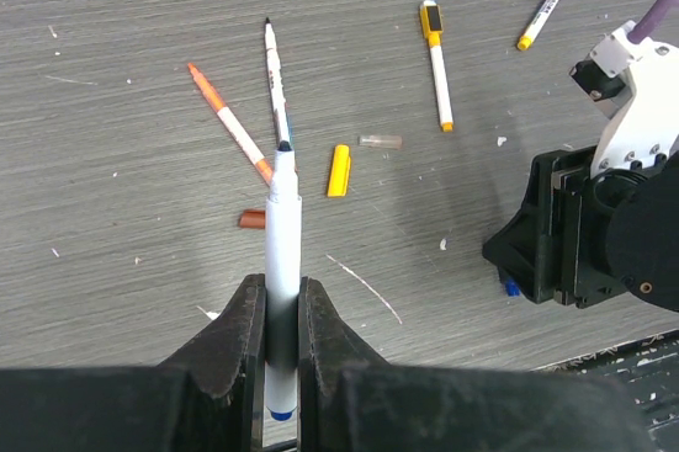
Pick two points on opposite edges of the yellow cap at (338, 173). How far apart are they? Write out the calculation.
True span ≈ 4.2 cm
Opposite edges: (336, 197), (342, 144)
Span in pixels = √((342 − 336)² + (197 − 144)²) = 53 px
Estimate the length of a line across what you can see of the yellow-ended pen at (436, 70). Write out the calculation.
True span ≈ 11.3 cm
Opposite edges: (428, 0), (444, 132)
Span in pixels = √((444 − 428)² + (132 − 0)²) = 133 px
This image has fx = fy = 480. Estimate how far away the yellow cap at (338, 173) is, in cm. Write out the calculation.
Distance from the camera = focal length × true span / span in pixels = 480 × 4.2 / 53 = 38.0 cm
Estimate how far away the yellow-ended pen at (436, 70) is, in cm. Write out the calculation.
Distance from the camera = focal length × true span / span in pixels = 480 × 11.3 / 133 = 40.8 cm
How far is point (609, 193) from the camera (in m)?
0.271
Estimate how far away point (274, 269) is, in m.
0.124
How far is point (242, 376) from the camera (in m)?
0.081
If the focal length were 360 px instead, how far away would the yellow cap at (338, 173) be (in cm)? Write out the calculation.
Distance from the camera = focal length × true span / span in pixels = 360 × 4.2 / 53 = 28.5 cm
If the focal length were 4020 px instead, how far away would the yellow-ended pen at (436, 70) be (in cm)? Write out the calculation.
Distance from the camera = focal length × true span / span in pixels = 4020 × 11.3 / 133 = 341.5 cm
